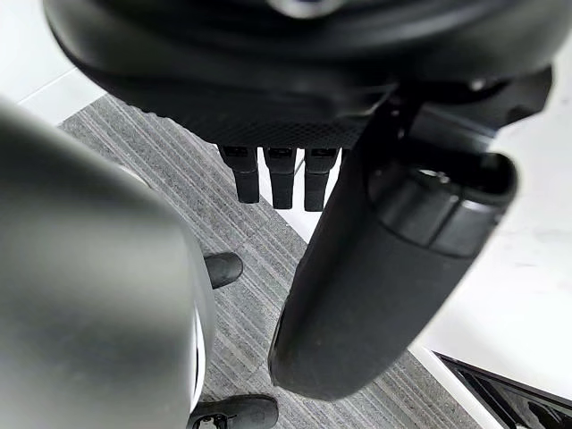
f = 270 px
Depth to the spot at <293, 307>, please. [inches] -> About 2.7 in
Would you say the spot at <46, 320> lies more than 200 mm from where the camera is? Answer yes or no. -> No
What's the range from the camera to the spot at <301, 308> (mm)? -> About 65 mm
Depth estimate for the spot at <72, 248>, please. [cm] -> About 11.3 cm
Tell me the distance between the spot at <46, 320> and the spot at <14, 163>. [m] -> About 0.086 m
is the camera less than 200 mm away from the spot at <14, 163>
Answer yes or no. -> Yes
